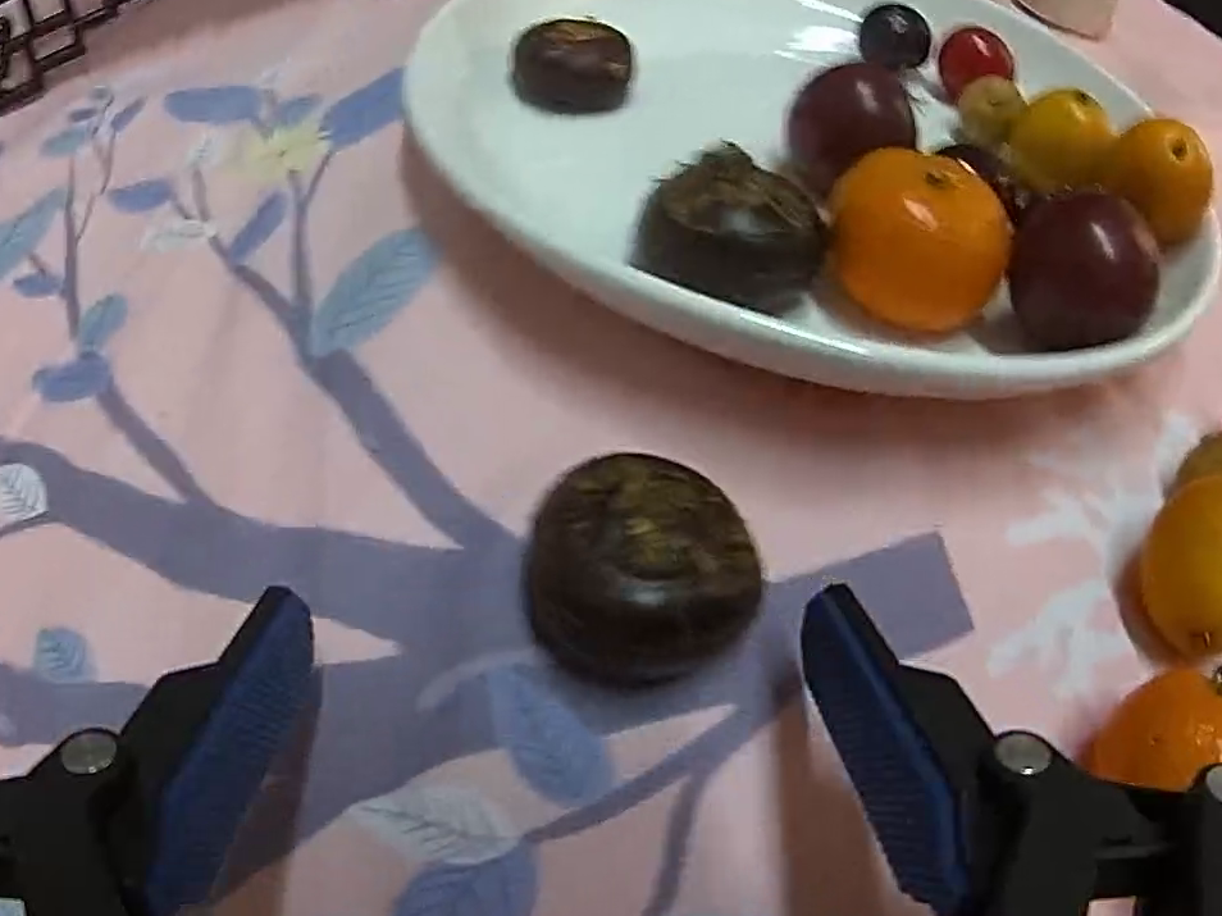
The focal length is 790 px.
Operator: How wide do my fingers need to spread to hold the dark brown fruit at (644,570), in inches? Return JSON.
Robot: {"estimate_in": 1.5}
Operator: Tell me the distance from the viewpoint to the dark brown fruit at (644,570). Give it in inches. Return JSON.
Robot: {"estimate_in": 4.6}
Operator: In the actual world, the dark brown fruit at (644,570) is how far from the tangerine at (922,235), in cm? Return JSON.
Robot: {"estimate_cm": 9.6}
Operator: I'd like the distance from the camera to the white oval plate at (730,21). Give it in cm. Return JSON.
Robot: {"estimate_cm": 28.7}
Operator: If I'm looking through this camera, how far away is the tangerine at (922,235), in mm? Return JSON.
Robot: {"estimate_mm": 153}
